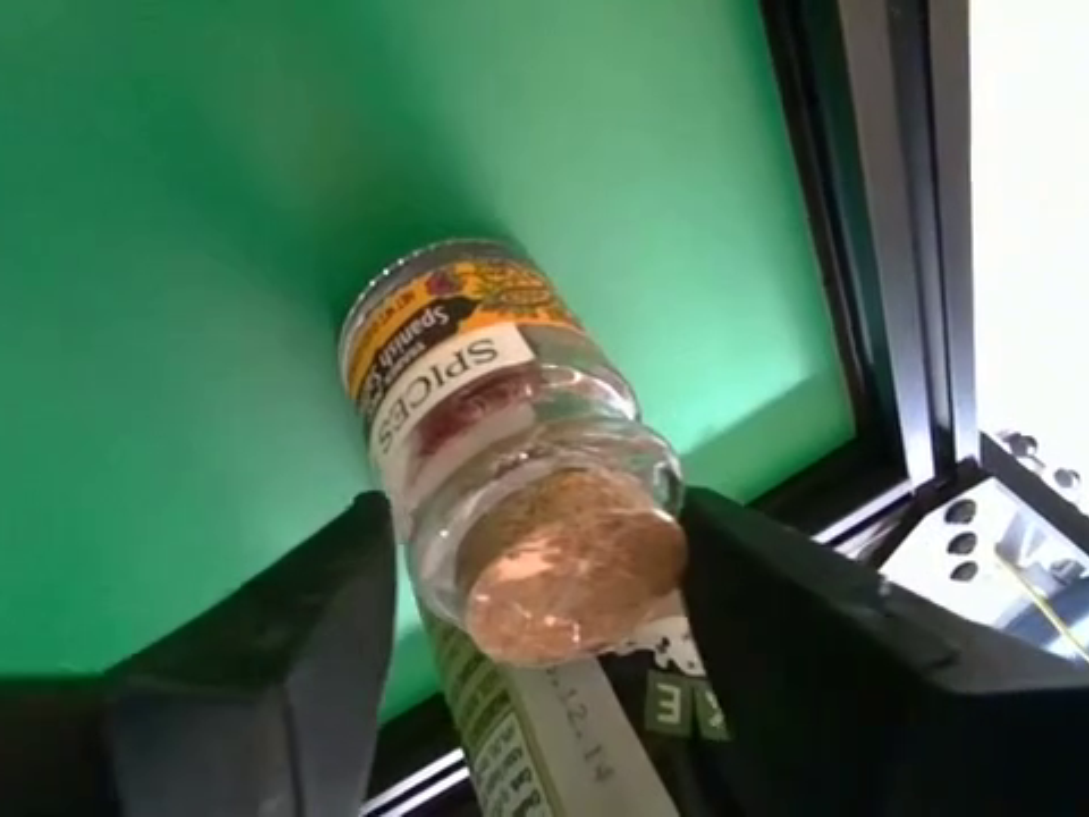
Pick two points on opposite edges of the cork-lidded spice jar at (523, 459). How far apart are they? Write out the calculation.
Real size ≈ 7.0 cm
Edge pixels: (449, 241), (590, 654)
Apparent size = √((590 − 449)² + (654 − 241)²) = 436 px
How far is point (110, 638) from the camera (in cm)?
16.8
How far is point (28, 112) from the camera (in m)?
0.100
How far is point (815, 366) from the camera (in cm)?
18.1
